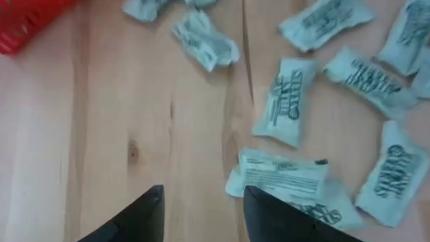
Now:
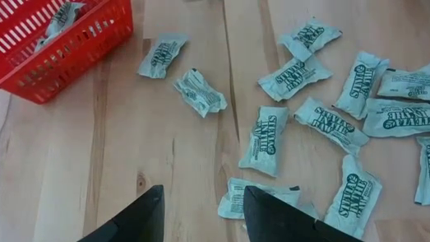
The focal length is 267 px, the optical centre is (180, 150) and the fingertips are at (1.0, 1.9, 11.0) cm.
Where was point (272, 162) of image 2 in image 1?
[295, 129]
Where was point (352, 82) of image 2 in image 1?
[402, 26]
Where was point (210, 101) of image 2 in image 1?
[219, 51]
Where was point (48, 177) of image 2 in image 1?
[22, 144]
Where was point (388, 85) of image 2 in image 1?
out of view
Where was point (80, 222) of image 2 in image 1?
[62, 197]
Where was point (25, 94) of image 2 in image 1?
out of view
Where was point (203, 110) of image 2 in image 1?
[210, 62]
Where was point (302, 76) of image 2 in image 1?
[336, 18]
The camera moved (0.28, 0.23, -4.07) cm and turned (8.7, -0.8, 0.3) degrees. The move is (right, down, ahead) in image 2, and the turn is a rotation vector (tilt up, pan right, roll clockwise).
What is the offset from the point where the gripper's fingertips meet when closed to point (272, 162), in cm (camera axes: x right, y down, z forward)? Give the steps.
Same point in image 1: (295, 129)
Lens distortion: small
Without the rotation = (295, 129) rotated by (-8.7, 0.8, -0.3) degrees = (299, 169)
Shift in x = 299 - 272 = 27 px
Pixels from centre = 299 - 180 = 119 px
Depth = (focal length * move right - pixels from centre * move ahead) / shift = (267 * 0.28 - 119 * (-4.07)) / 27 = (74.76 - (-484.33)) / 27 = 559.09 / 27 = 20.7 cm
Right of the camera = (x - centre x) * depth / focal length = (272 - 180) * 20.7 / 267 = 7.1 cm
Down from the camera = (y - centre y) * depth / focal length = (162 - 150) * 20.7 / 267 = 0.9 cm
From the fingertips = (right, down, depth) - fingertips = (7.1, 0.9, 20.7) - (1.0, 1.9, 11.0) = (6.1, -1.0, 9.7) cm
Between the fingers? no
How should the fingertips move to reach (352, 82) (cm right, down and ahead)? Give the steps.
Same point in image 1: (402, 26)
Lens distortion: small
Without the rotation = (402, 26) rotated by (-8.7, 0.8, -0.3) degrees = (395, 70)
Shift in x = 395 - 352 = 43 px
Pixels from centre = 395 - 180 = 215 px
Depth = (focal length * move right - pixels from centre * move ahead) / shift = (267 * 0.28 - 215 * (-4.07)) / 43 = (74.76 - (-875.05)) / 43 = 949.81 / 43 = 22.1 cm
Right of the camera: about 14.4 cm
Down from the camera: about -5.7 cm
From the fingertips = (right, down, depth) - fingertips = (14.4, -5.7, 22.1) - (1.0, 1.9, 11.0) = (13.4, -7.6, 11.1) cm
Between the fingers? no
